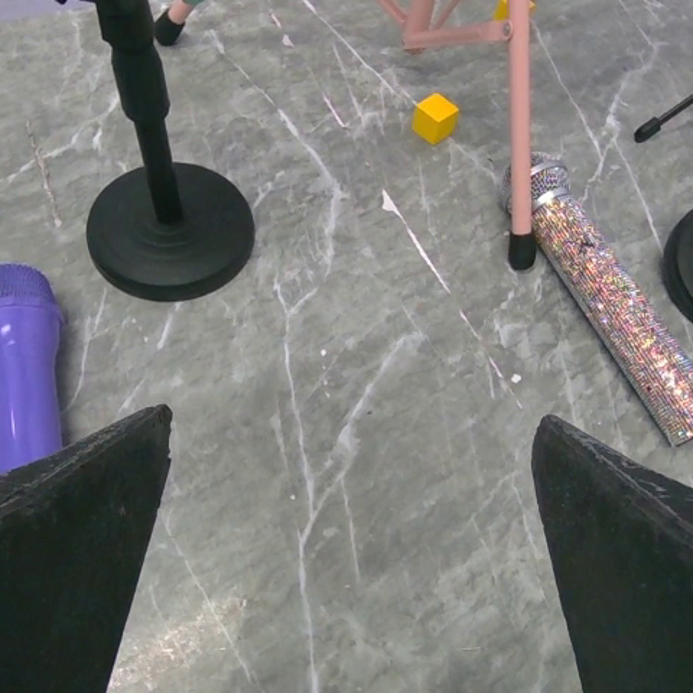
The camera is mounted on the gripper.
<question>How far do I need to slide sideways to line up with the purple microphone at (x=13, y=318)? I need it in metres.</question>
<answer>left: 0.193</answer>
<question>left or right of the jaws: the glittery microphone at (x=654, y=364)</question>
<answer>right</answer>
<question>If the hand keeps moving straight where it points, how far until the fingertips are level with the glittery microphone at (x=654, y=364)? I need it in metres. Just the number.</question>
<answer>0.164</answer>
